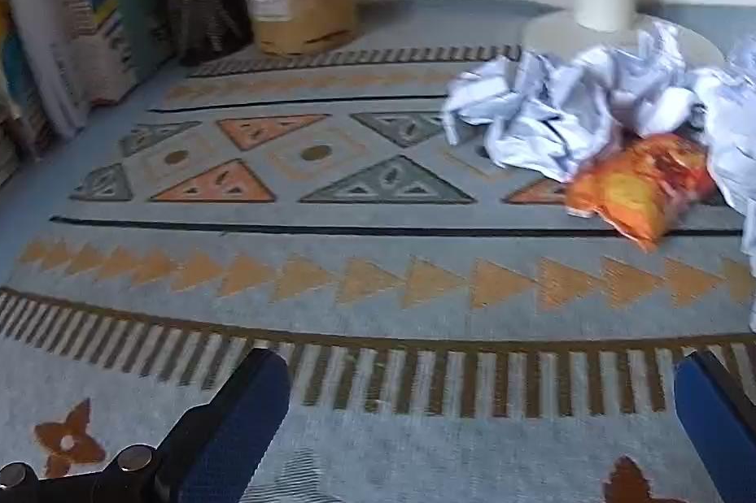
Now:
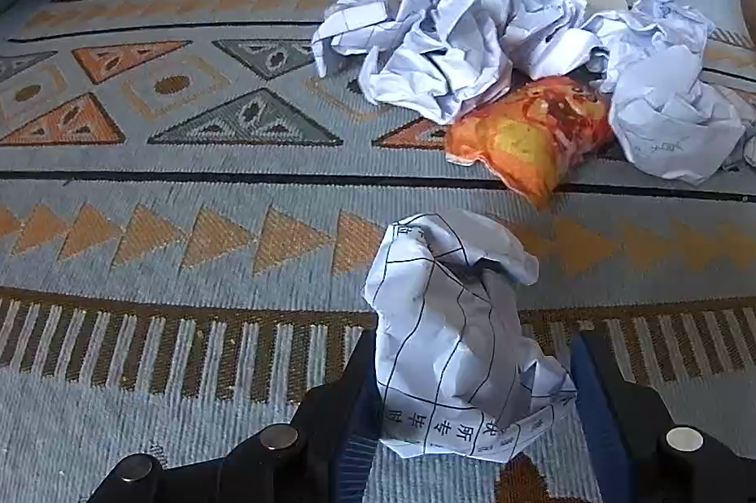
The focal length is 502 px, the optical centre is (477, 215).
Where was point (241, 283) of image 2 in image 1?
[388, 317]
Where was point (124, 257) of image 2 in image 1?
[280, 296]
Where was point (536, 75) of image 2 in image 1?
[644, 133]
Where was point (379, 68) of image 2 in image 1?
[504, 135]
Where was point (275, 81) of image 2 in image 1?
[410, 149]
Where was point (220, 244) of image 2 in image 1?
[370, 286]
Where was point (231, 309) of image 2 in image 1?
[380, 338]
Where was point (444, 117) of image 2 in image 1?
[564, 175]
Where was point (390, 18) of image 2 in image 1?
[510, 90]
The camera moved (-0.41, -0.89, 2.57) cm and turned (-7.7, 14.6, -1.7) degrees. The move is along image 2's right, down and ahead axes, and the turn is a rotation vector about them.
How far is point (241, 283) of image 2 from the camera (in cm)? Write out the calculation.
Match in image 1: (388, 317)
Lens distortion: too large to triangulate
Estimated depth ≈ 14.6 cm
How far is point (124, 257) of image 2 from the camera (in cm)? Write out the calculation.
Match in image 1: (280, 296)
Lens distortion: too large to triangulate
Estimated depth ≈ 14.1 cm
